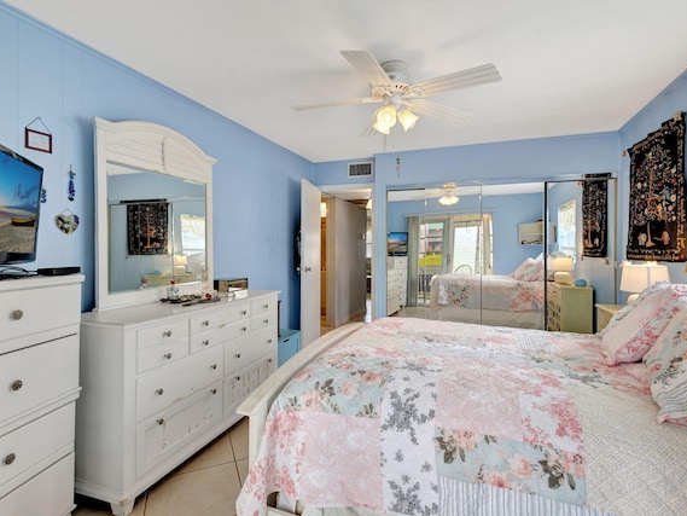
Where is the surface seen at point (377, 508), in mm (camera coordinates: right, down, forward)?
(122, 892, 1268)

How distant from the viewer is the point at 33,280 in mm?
1446

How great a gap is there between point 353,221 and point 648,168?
4208 millimetres

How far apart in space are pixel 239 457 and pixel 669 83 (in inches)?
155

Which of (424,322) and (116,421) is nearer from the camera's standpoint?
(116,421)

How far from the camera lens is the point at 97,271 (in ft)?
6.87

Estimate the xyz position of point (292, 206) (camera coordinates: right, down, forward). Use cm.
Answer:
(-63, -64, 442)

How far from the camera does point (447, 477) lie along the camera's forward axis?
1194mm

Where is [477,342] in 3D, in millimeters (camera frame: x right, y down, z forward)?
(754, 474, 1986)

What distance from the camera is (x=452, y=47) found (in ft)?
6.82

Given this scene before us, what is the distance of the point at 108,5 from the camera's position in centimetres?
173

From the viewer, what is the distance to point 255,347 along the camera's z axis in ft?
8.92

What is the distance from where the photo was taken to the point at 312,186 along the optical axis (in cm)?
438

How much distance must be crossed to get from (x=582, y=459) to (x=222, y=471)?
1861 millimetres

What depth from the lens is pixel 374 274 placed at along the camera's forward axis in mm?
4612

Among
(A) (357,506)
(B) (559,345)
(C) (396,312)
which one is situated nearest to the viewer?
(A) (357,506)

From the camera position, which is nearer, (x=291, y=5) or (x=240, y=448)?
(x=291, y=5)

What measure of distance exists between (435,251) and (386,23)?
304 cm

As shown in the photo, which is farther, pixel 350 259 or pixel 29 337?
pixel 350 259

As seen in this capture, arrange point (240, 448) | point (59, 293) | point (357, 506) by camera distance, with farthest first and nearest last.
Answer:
point (240, 448) > point (59, 293) > point (357, 506)

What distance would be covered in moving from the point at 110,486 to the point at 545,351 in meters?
2.29

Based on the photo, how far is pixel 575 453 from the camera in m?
1.09

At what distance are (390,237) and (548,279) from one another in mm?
1900
